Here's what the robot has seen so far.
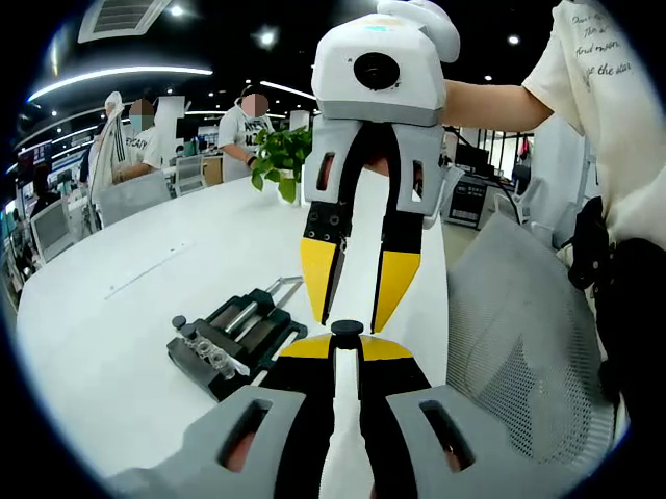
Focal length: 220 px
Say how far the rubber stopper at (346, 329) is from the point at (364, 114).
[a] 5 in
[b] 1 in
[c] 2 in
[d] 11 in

[a]

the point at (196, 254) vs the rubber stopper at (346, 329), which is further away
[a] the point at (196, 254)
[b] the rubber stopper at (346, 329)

[a]

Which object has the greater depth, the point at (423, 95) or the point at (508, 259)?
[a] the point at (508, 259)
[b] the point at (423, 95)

[a]

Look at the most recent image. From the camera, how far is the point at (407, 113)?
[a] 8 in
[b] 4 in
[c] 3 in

[b]

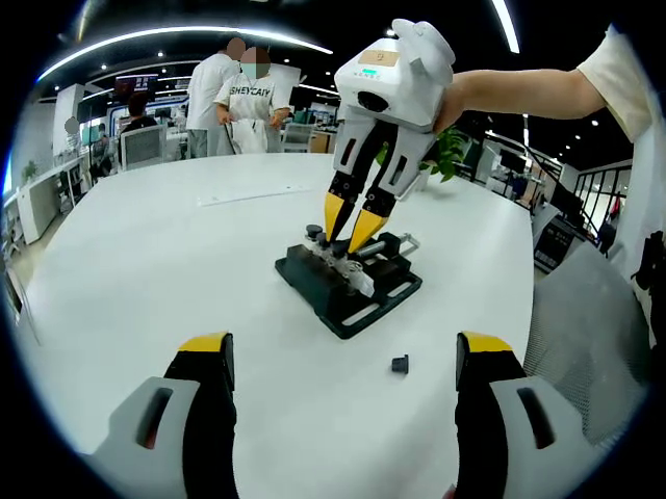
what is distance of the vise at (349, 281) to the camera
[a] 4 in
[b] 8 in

[b]

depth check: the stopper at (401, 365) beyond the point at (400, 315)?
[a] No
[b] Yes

[a]

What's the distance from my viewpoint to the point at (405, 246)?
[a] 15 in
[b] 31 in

[a]

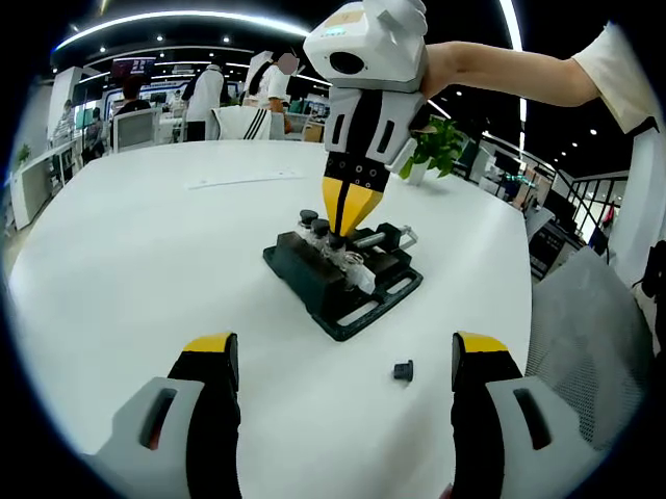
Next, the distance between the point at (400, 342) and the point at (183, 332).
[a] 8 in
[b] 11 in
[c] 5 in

[a]

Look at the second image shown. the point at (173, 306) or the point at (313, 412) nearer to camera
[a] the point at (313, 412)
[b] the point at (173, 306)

[a]

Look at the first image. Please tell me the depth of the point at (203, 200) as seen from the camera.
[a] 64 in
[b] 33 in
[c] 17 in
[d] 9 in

[b]

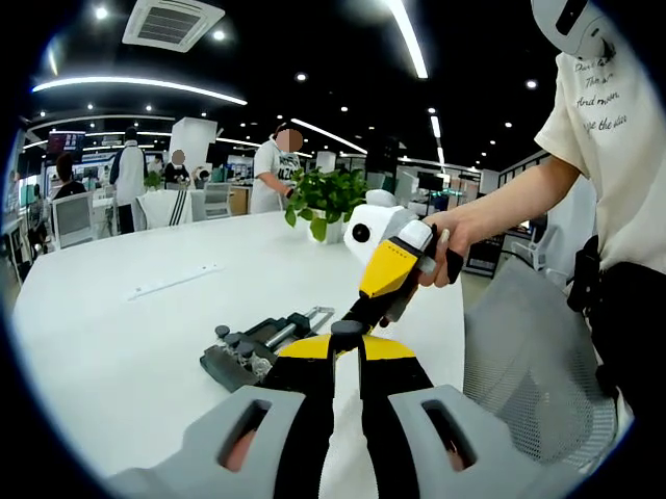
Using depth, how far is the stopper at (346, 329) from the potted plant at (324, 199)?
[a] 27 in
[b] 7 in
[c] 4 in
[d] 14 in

[a]

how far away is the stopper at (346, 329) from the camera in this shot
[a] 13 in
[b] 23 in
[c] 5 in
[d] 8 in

[c]

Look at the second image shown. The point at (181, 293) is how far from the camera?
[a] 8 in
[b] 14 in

[a]

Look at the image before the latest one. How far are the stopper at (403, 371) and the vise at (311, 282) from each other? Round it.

4 in

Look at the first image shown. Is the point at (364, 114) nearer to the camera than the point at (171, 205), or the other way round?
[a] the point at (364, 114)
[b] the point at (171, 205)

[a]

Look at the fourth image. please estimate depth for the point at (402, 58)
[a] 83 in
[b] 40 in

[a]

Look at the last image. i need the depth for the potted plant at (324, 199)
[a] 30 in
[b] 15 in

[a]

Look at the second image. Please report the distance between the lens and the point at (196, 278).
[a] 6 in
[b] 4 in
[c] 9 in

[c]

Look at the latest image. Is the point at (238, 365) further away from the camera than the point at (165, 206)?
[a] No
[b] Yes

[a]

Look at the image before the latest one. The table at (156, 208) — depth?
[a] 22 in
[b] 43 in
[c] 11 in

[c]

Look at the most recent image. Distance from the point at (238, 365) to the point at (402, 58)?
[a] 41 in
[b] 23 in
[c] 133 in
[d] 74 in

[c]

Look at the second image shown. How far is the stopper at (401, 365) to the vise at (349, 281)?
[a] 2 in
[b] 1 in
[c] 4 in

[c]

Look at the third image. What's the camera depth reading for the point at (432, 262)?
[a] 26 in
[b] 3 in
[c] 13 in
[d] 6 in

[c]

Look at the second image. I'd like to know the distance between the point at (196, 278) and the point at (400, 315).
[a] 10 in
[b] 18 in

[a]

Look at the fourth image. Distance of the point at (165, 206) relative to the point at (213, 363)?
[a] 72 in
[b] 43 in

[b]

